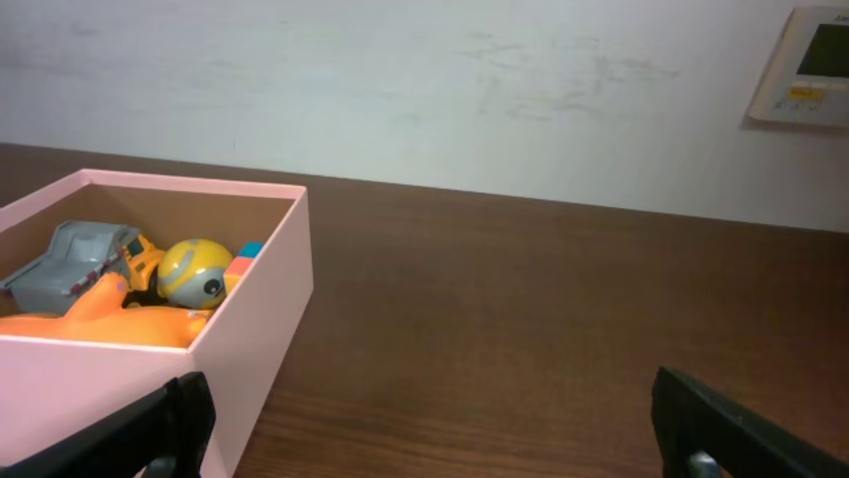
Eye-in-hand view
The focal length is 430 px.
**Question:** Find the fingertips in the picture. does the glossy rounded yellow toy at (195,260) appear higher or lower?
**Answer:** In the picture, the glossy rounded yellow toy at (195,260) appears higher than the fingertips.

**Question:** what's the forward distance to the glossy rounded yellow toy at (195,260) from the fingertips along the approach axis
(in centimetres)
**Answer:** That'd be 22.2 centimetres.

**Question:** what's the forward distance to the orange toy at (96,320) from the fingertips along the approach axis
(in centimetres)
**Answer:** That'd be 13.5 centimetres.

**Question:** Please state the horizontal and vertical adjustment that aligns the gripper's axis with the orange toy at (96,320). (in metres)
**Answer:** Move 0.192 metres left and 0.078 metres down.

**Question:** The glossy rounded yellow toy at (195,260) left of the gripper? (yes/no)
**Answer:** Yes.

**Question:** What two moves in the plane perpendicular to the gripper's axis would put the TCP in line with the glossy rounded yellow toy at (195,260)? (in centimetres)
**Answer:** Move 17.6 centimetres left and 8.4 centimetres down.

